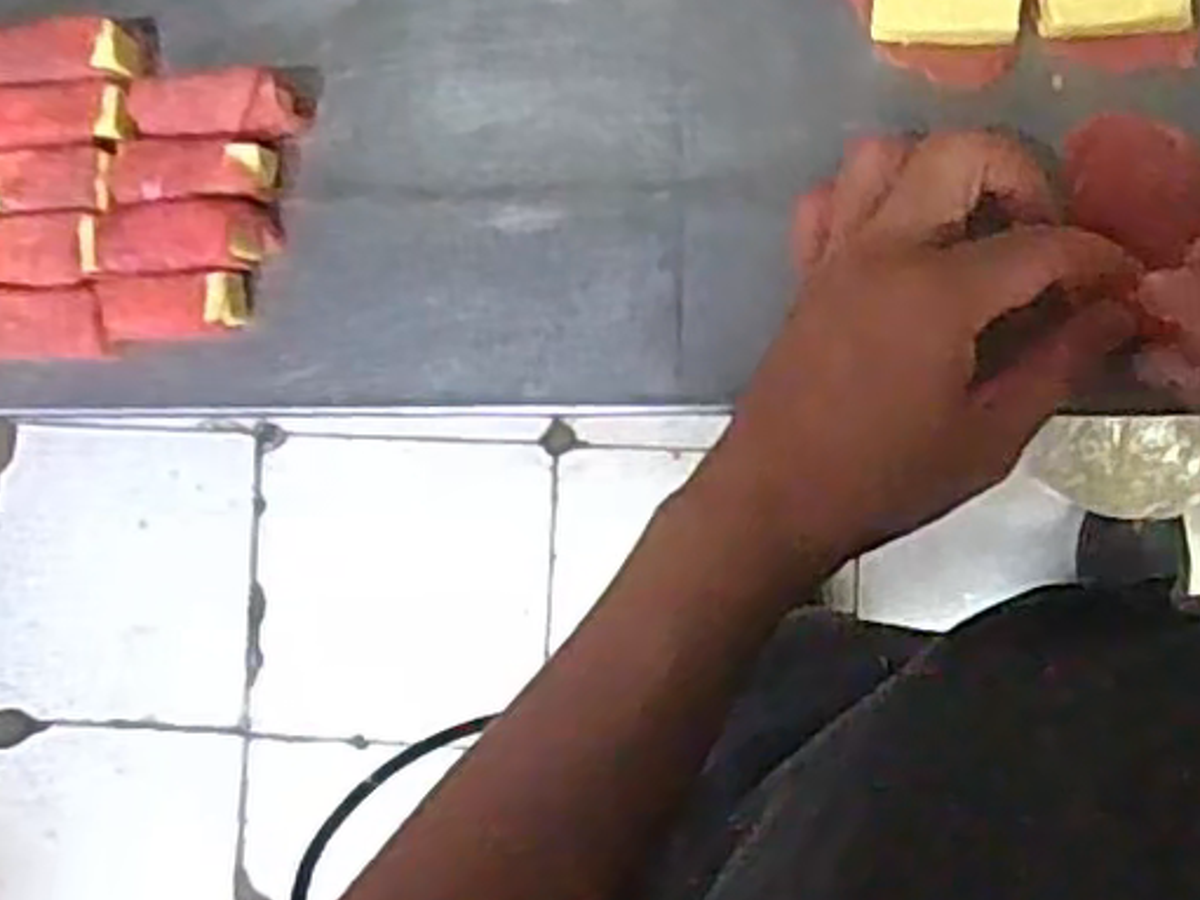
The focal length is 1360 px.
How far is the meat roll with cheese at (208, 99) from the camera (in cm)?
46.6
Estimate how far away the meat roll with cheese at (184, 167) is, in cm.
46.3
